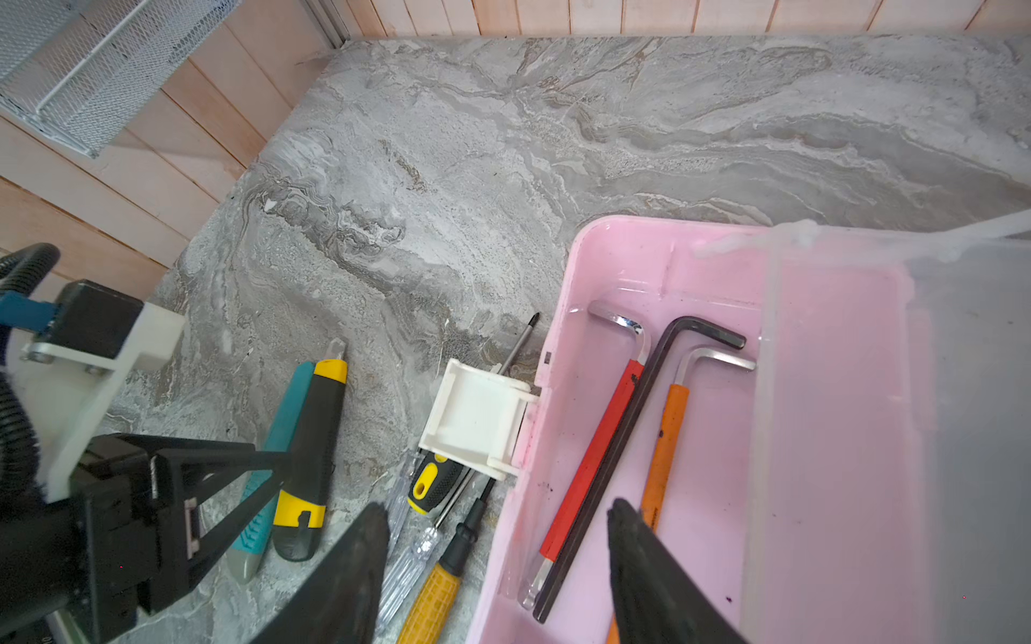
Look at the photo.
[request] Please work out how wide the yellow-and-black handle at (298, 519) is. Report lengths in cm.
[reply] 3.3 centimetres
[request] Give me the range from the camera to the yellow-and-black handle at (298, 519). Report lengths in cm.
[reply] 26.3 centimetres
